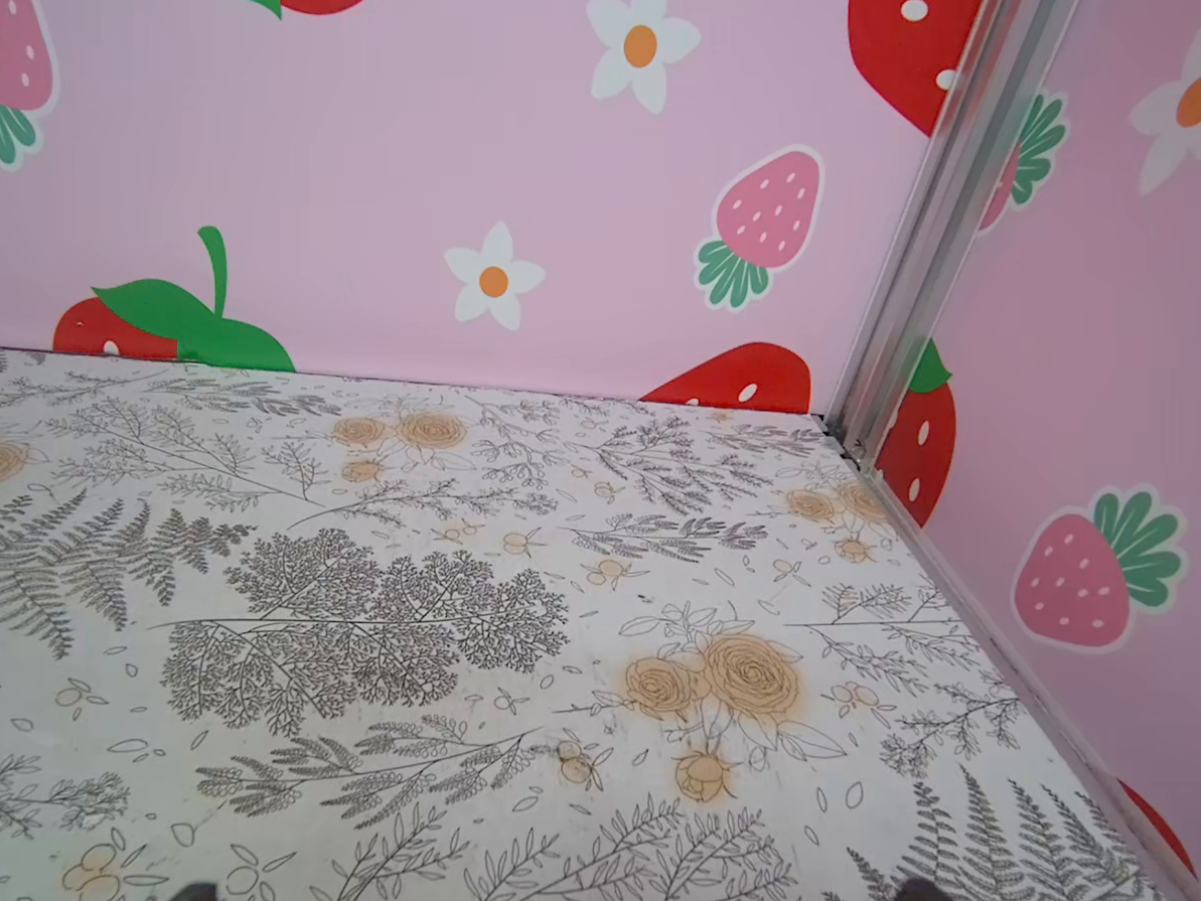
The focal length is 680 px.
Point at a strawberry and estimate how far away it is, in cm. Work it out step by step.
Position in the image: (1102, 568)
Opposite edges: (1024, 626), (1178, 512)
Apparent size = sqrt((1178 - 1024)^2 + (626 - 512)^2) = 192 px
Actual size ≈ 8.7 cm
Depth = focal length * actual size / apparent size = 680 * 8.7 / 192 = 30.8 cm
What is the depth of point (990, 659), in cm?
30.2
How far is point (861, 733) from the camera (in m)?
0.262
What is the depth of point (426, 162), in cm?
39.3
